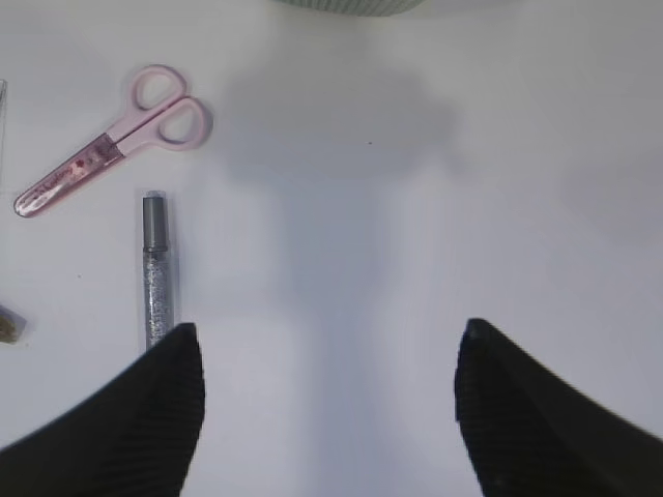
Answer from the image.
**Estimate the distance that separates point (427, 341) and point (377, 353). Answer in centimetres.**
Looks like 3.4 cm.

**Now find how far point (323, 309) is from point (260, 421). Answer in centimetres.**
~8.0 cm

**At what distance from the camera does point (427, 341) appear in centimetres?**
33.1 cm from the camera.

**does point (357, 401) sit further than 13 cm away from the lens**
yes

